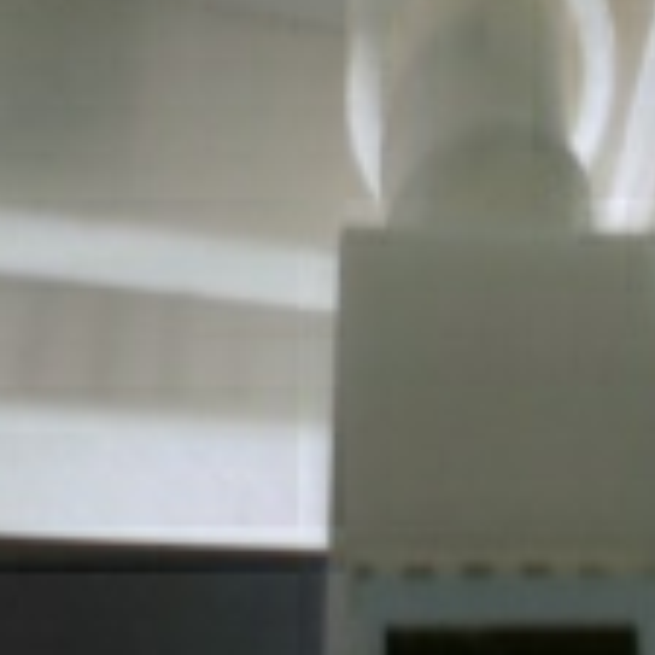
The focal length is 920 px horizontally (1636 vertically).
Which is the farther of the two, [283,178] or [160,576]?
[160,576]

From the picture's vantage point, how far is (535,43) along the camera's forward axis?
90 mm

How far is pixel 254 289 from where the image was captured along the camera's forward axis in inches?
5.15

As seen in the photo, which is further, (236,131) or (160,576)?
(160,576)

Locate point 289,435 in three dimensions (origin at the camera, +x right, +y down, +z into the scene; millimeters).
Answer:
(-6, 10, 147)

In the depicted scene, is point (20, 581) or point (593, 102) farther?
point (20, 581)

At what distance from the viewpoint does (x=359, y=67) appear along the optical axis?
0.358ft

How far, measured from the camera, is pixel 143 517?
0.509ft

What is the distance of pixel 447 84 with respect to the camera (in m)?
0.088

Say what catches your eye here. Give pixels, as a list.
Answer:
- leg (500, 342)

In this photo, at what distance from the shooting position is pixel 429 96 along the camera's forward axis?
88 millimetres

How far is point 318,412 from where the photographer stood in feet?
0.485

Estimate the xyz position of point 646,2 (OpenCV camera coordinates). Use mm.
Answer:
(39, -23, 110)

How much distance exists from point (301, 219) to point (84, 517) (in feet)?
0.166

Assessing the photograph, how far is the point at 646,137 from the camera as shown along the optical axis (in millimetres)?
114

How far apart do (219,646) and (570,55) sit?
0.524ft

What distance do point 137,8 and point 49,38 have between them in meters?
0.012

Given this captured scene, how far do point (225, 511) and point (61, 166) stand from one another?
0.042 metres
